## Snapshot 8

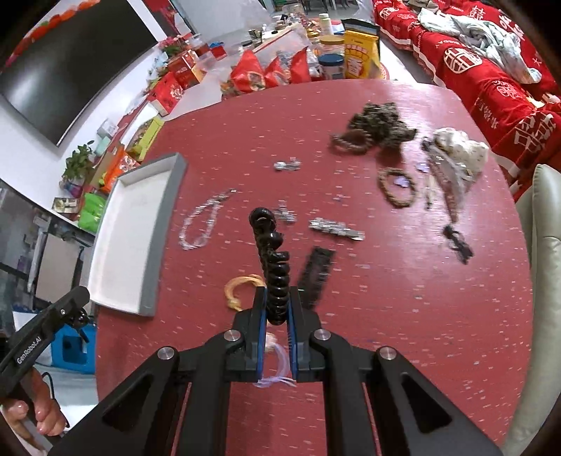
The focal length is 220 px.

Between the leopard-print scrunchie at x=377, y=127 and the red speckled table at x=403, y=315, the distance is 9.6 inches.
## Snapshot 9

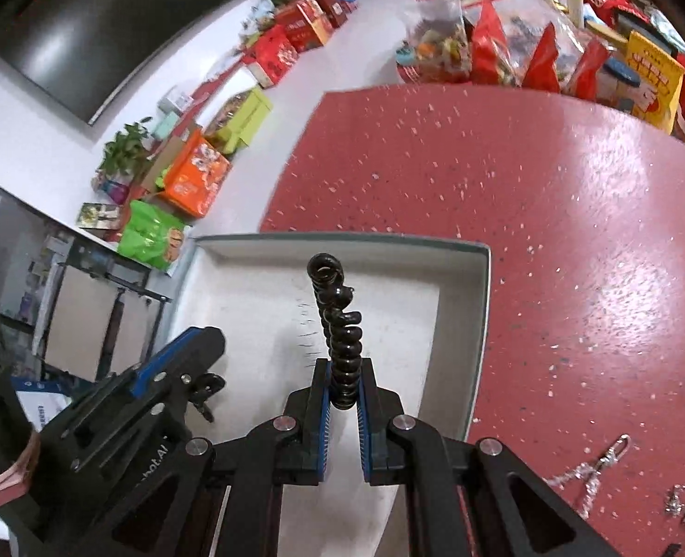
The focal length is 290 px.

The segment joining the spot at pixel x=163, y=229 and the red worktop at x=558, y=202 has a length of 52.3 inches.
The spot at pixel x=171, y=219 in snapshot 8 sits 13.2 inches from the camera.
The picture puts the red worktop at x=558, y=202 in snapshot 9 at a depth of 5.8 inches.
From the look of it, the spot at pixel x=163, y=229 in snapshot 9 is 42.3 inches from the camera.
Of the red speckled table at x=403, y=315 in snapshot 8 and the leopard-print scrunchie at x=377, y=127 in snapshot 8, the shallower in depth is the red speckled table.
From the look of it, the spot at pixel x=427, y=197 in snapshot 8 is 8.9 inches from the camera.
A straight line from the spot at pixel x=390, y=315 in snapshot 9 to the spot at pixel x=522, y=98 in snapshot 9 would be 9.4 inches long.
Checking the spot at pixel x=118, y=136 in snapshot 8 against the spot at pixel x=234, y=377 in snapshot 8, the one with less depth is the spot at pixel x=234, y=377 in snapshot 8.
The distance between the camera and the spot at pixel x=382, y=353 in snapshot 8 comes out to 2.3 inches.
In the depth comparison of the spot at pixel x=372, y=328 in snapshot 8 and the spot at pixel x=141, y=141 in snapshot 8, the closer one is the spot at pixel x=372, y=328 in snapshot 8.
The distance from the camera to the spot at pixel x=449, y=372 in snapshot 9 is 5.4 inches.
